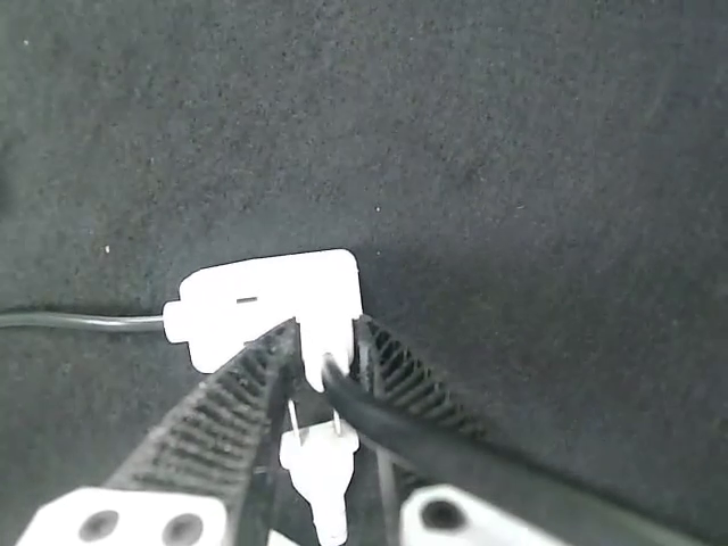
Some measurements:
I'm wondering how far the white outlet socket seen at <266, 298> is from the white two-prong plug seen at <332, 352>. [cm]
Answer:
2.4 cm.
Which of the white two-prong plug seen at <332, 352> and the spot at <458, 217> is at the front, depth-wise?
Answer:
The white two-prong plug seen at <332, 352>.
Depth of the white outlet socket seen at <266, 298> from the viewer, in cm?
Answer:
13.7 cm.
